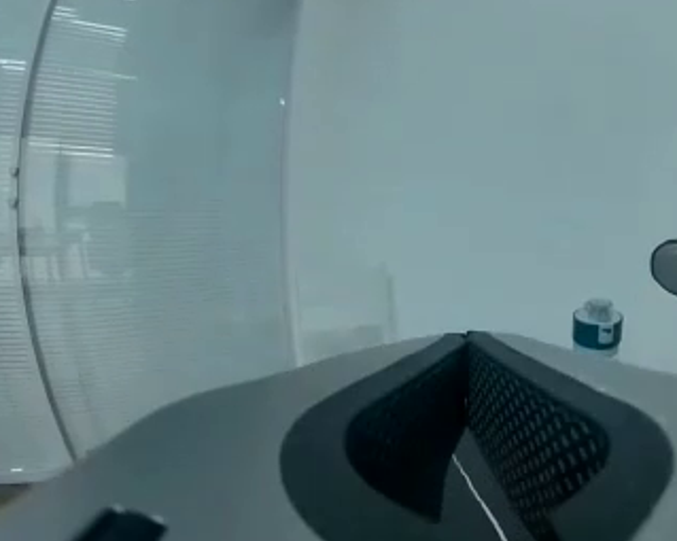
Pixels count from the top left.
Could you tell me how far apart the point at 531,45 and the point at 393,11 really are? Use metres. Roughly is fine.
0.77 m.
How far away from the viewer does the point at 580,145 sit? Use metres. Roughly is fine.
0.58 m.
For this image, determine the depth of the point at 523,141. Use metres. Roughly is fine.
0.72 m.
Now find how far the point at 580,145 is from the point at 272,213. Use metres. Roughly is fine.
1.30 m.
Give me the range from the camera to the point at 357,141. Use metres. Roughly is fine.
1.42 m.
